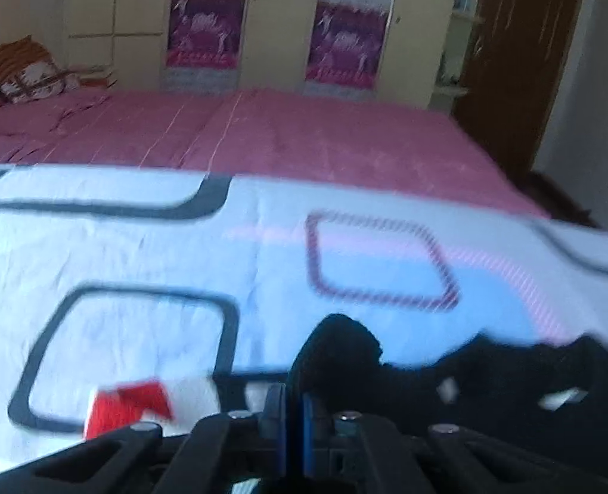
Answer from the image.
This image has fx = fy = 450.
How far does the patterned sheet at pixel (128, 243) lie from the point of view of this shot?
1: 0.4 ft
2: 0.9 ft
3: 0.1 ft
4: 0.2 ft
2: 0.9 ft
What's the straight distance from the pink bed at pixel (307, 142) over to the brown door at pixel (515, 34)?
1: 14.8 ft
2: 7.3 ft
2: 7.3 ft
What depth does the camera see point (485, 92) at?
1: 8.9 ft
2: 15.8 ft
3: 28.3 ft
1: 8.9 ft
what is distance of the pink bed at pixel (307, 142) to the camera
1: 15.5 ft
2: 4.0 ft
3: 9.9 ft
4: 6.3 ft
2: 4.0 ft
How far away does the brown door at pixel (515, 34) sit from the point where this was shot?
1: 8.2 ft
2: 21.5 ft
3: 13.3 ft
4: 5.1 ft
1: 8.2 ft
